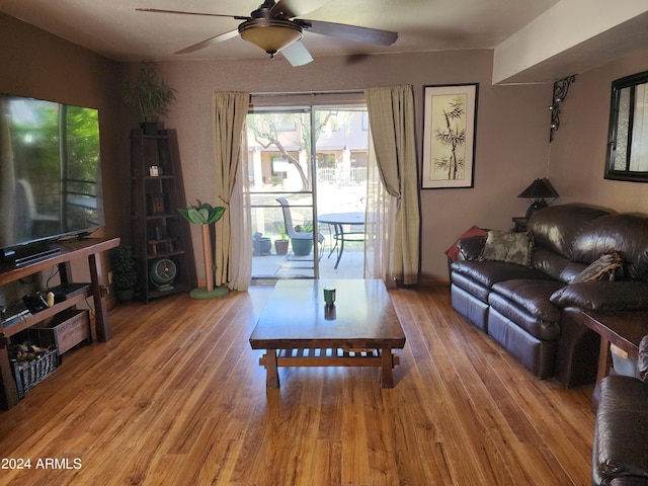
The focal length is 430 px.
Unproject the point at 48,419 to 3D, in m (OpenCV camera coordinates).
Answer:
(-1.61, 1.03, 2.48)

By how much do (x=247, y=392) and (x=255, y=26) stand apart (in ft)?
7.16

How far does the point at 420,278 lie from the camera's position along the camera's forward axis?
5.02 meters

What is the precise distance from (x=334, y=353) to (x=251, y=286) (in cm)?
246

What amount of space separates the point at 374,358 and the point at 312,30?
2.06m

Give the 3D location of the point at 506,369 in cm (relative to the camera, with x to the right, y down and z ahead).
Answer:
(128, 88, 298)

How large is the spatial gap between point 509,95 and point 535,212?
134cm

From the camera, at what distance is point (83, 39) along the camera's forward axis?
3.87 meters

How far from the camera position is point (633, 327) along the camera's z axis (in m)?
2.19

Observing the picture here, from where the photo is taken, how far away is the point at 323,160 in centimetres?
498

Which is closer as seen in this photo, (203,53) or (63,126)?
(63,126)

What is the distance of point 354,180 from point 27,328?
11.4ft

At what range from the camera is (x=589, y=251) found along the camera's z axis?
3203 mm

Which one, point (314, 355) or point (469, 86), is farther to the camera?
point (469, 86)

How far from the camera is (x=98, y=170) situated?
3.71m

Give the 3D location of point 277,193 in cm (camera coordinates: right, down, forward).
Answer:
(-54, -58, 504)

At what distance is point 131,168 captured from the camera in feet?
15.2

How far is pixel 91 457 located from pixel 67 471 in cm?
12

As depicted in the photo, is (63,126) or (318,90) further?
(318,90)

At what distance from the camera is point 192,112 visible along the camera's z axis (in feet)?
15.8

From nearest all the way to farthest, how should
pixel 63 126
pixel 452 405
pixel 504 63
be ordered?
pixel 452 405, pixel 63 126, pixel 504 63

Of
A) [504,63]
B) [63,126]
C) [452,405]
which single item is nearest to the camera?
[452,405]

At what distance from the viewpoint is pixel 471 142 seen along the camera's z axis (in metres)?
4.71
